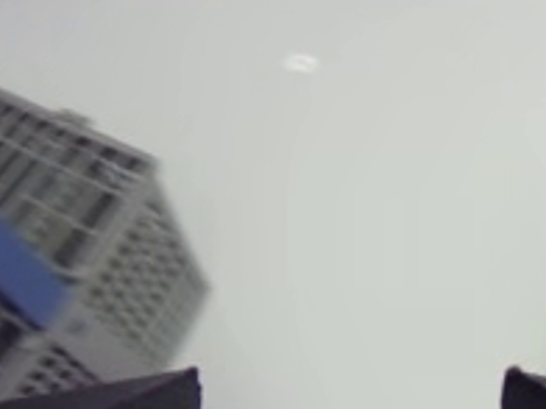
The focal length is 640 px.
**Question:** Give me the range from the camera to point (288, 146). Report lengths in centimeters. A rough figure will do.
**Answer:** approximately 41 centimeters

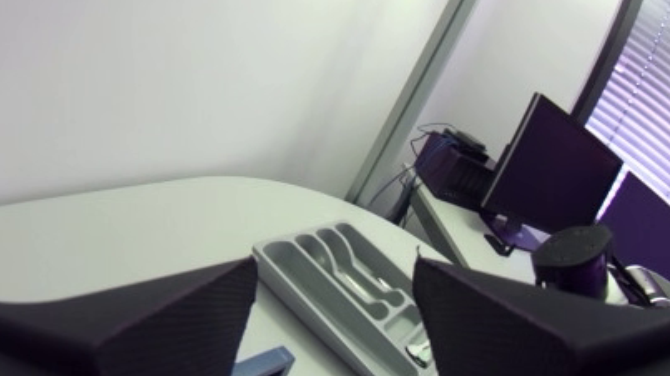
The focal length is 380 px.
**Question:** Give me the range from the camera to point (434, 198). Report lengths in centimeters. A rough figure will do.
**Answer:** approximately 142 centimeters

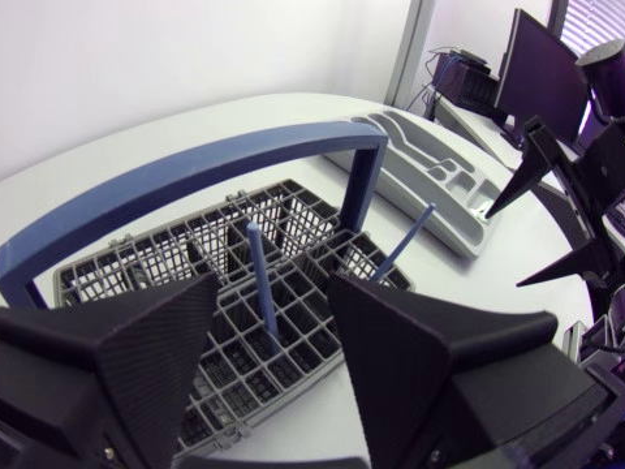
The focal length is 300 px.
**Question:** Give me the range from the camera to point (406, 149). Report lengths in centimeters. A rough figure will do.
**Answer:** approximately 61 centimeters

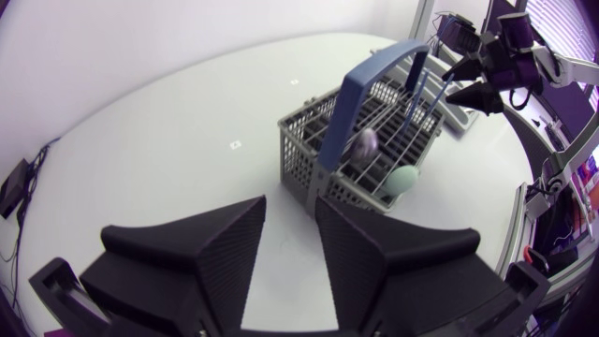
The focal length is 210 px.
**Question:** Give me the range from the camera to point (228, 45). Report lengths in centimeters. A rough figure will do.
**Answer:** approximately 60 centimeters

